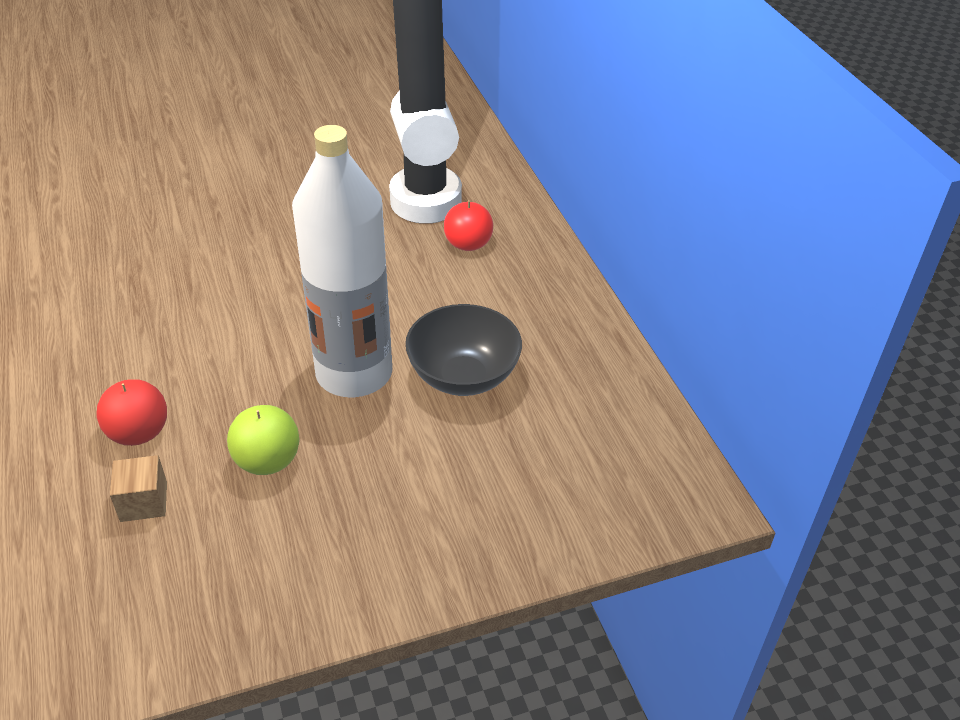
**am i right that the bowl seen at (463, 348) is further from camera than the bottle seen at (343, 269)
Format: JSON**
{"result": true}

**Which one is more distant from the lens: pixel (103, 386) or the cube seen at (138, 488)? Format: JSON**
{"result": "pixel (103, 386)"}

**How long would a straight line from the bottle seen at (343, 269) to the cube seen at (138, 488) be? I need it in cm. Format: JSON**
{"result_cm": 29}

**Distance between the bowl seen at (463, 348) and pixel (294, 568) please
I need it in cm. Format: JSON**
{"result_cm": 34}

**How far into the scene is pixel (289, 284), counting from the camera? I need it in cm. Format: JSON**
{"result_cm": 127}

